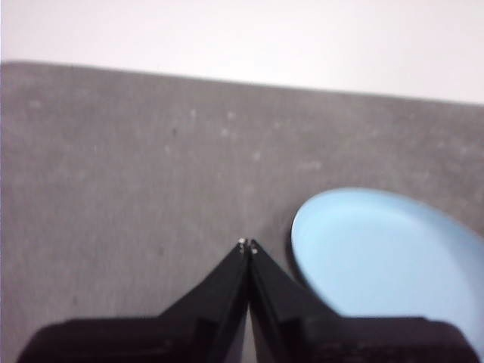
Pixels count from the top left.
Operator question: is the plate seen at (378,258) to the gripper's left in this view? no
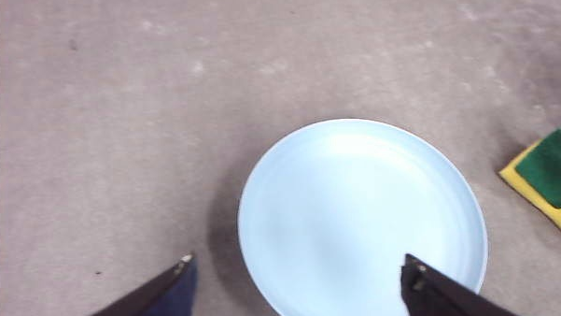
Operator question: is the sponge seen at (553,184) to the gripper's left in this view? no
